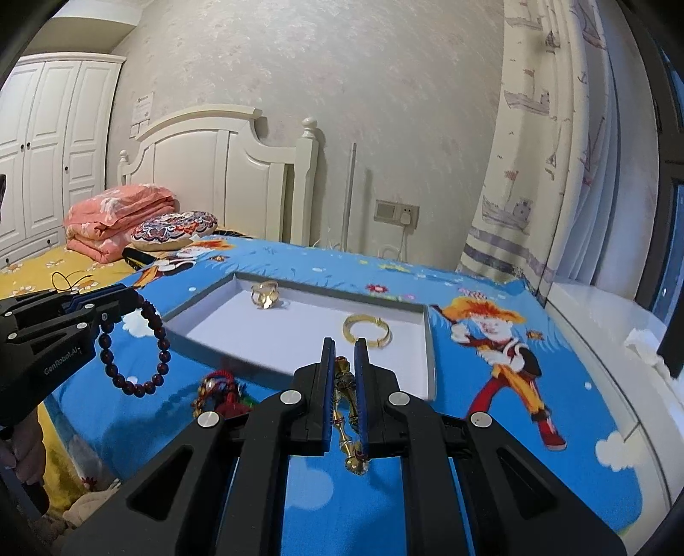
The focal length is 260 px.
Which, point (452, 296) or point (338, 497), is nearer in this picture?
point (338, 497)

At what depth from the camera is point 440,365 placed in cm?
28.0

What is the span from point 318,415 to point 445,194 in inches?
40.33

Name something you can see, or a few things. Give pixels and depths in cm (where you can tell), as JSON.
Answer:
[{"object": "white-lined tray", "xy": [426, 342], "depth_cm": 28.3}, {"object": "gold bamboo-link bracelet", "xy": [349, 411]}, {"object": "windowsill", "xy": [607, 325]}, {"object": "gold bangle", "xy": [368, 330]}]

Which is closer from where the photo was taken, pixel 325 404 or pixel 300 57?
pixel 325 404

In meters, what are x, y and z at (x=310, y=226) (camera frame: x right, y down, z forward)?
(-0.143, -0.241, 1.098)

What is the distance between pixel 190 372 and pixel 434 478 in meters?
0.255

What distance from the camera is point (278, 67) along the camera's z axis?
88.0cm

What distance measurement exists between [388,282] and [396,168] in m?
0.650

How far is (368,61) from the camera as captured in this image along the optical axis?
2.611ft

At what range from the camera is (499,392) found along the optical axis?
235mm

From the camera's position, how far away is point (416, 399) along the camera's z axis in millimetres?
76

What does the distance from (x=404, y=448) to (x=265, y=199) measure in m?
1.153

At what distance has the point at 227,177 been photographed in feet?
3.564

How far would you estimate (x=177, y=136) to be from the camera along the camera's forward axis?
1.063 m

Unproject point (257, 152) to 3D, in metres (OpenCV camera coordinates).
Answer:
(-0.377, -0.568, 1.005)

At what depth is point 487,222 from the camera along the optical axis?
0.672m

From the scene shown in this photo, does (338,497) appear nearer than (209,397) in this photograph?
Yes
